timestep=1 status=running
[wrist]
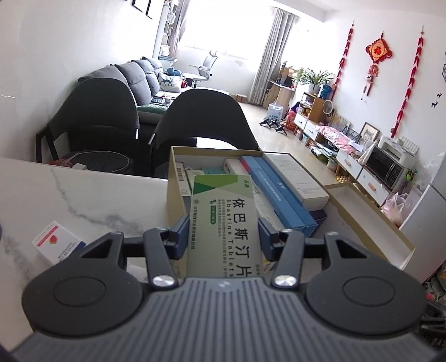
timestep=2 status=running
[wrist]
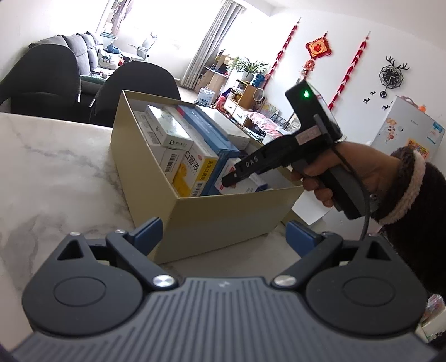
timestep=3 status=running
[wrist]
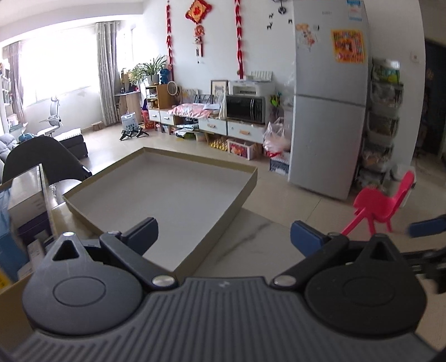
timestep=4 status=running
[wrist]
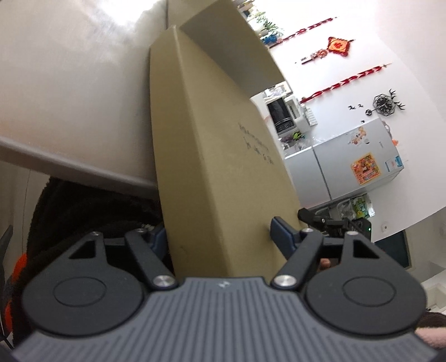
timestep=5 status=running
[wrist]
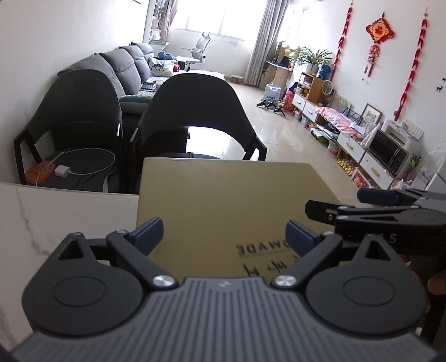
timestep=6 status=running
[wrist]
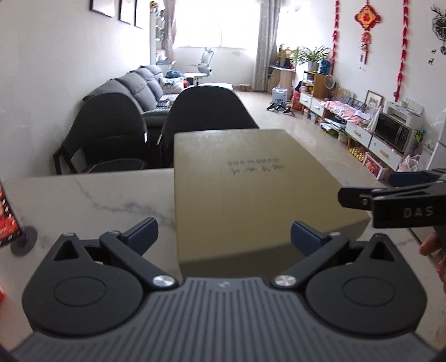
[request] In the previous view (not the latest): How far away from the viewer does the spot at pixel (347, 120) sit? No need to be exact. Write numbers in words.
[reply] two hundred twenty-three centimetres
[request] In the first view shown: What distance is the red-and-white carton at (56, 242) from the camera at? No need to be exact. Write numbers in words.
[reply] twenty centimetres
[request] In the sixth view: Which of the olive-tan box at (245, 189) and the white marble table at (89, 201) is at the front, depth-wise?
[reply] the olive-tan box
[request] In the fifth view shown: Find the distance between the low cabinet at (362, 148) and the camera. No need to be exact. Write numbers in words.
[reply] one hundred eighty-five centimetres
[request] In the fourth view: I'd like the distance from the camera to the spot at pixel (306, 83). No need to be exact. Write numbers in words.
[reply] two hundred fifty centimetres
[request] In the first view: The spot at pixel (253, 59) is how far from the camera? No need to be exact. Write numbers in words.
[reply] four hundred eleven centimetres
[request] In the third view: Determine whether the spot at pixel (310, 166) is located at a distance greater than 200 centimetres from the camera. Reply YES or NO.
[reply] NO
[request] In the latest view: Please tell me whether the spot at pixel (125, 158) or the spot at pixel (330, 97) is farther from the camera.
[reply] the spot at pixel (330, 97)
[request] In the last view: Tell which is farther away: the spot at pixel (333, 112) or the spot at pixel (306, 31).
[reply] the spot at pixel (306, 31)
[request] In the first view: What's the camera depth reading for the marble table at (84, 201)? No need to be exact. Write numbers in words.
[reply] thirty-one centimetres
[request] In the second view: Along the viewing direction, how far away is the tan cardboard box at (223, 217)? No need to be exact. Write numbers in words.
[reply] twenty-two centimetres
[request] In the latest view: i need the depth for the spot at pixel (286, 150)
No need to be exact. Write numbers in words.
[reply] thirty-six centimetres
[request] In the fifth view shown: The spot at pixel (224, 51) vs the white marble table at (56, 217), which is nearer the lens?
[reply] the white marble table at (56, 217)
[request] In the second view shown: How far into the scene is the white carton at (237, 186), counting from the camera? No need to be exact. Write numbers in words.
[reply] thirty centimetres
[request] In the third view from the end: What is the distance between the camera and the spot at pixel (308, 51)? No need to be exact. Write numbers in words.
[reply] two hundred fifty-seven centimetres
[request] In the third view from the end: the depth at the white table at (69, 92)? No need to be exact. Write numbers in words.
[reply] ten centimetres
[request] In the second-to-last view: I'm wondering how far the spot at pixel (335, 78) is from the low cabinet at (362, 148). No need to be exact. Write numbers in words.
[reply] one hundred thirty-two centimetres
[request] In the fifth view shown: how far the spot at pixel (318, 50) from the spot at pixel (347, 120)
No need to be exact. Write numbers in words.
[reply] one hundred forty-one centimetres
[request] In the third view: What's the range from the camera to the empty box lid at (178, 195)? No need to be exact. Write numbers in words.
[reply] thirty-six centimetres
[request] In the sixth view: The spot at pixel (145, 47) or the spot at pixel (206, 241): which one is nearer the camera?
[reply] the spot at pixel (206, 241)
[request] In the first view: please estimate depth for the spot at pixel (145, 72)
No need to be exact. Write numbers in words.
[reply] one hundred ninety-nine centimetres
